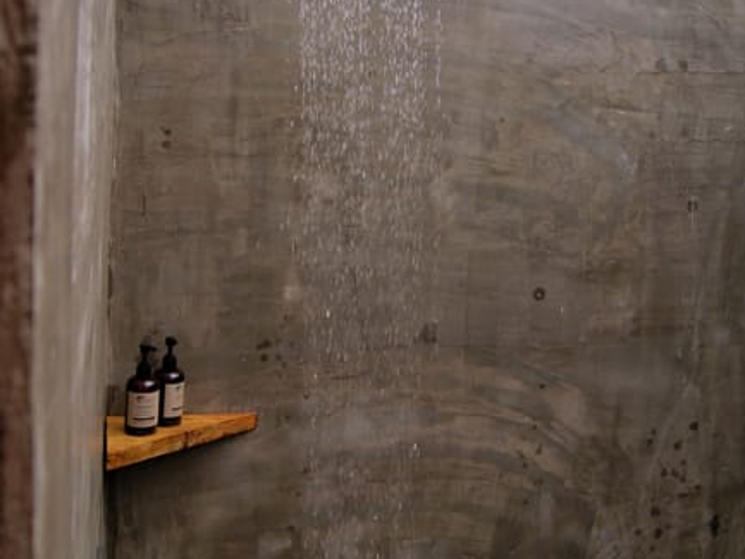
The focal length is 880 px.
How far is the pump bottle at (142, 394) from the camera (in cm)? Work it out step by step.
Opposite edges: (145, 341), (140, 436)
Real size ≈ 20.0 cm
Apparent size = √((145 − 140)² + (436 − 341)²) = 95 px
Depth = focal length × real size / apparent size = 880 × 20.0 / 95 = 185.3 cm
